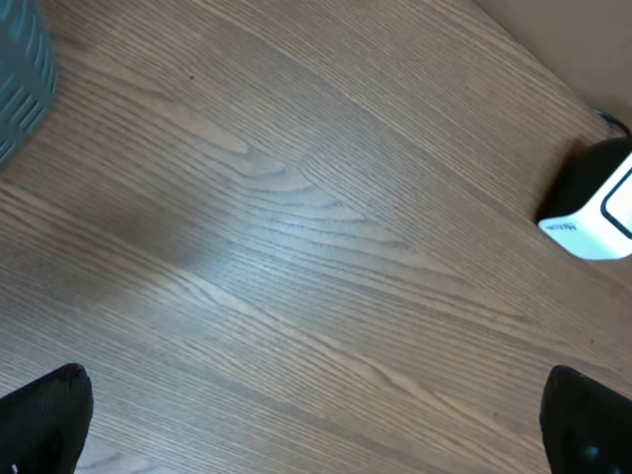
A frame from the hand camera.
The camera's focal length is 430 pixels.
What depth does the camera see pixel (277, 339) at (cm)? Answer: 39.8
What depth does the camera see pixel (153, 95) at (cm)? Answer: 35.1
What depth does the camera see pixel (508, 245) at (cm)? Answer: 47.9
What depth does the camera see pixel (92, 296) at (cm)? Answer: 34.5
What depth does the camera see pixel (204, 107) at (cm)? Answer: 36.4
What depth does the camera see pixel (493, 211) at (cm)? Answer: 46.9
